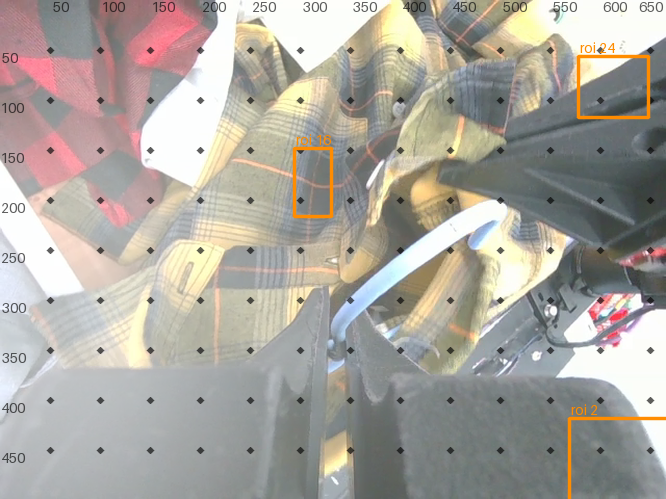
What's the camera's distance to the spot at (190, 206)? It's roughly 24.3 cm from the lens.
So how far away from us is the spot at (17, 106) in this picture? Estimated at 26.3 cm.
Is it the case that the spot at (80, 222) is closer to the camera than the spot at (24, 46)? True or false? False.
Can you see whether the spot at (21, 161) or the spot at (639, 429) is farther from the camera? That would be the spot at (21, 161).
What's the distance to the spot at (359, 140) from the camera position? 27.8 cm.
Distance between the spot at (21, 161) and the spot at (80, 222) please Straight line: 5.1 cm.
